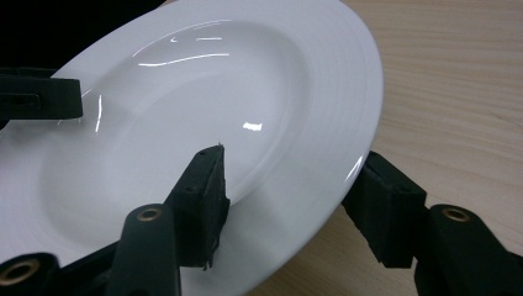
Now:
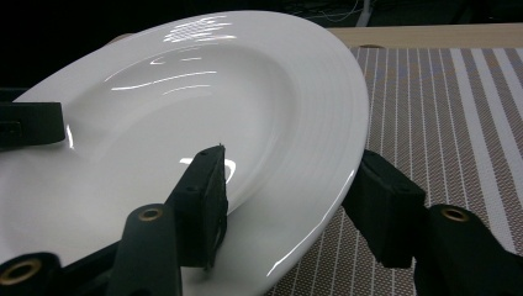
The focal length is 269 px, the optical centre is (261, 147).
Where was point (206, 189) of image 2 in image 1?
on the gripper
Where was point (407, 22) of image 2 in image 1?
out of view
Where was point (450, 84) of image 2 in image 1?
out of view
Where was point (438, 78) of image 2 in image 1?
out of view
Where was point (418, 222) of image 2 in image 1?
on the gripper
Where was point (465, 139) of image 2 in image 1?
out of view
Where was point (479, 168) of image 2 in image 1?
out of view
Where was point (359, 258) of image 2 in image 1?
out of view
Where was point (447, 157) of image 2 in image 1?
out of view
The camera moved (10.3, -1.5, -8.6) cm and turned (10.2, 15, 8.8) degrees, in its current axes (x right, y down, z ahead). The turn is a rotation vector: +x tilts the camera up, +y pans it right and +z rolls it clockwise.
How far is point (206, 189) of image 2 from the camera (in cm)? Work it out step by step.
In image 1: it moves with the camera, so can't triangulate
Depth by eye ≈ 7.1 cm
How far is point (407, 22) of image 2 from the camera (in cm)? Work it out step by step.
In image 1: out of view, so can't triangulate
Depth by eye ≈ 167.1 cm
